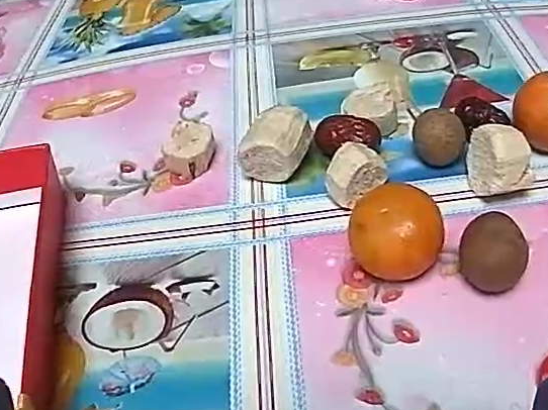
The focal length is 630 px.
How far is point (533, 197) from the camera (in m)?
0.23
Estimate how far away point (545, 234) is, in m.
0.21
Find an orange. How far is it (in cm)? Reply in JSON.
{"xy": [394, 228], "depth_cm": 19.3}
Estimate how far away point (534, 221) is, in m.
0.22
